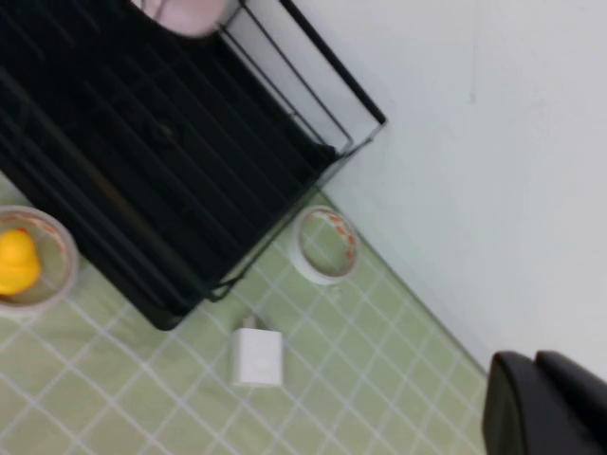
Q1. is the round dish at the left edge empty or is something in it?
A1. It has a yellow object in it.

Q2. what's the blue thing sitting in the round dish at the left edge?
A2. it's yellow, not blue

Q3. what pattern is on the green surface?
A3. a grid of pale lines

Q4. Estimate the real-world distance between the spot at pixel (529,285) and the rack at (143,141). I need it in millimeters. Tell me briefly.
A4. The distance is about 428 mm.

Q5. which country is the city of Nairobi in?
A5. Kenya

